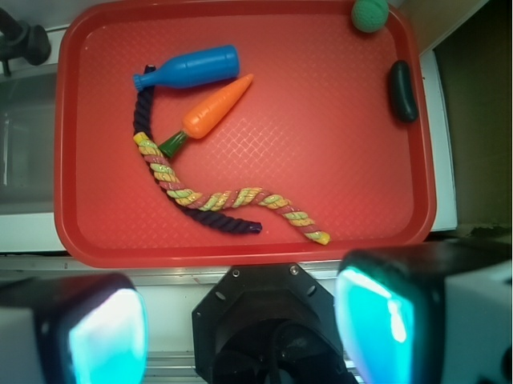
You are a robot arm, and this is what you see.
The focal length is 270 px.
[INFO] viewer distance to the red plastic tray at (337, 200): 28.2 cm
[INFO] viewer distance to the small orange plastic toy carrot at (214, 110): 26.8 cm
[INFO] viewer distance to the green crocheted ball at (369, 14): 26.8 cm
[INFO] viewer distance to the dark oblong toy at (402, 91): 27.3 cm
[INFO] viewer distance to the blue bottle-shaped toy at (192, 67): 26.2 cm
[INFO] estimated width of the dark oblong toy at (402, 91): 2.4 cm
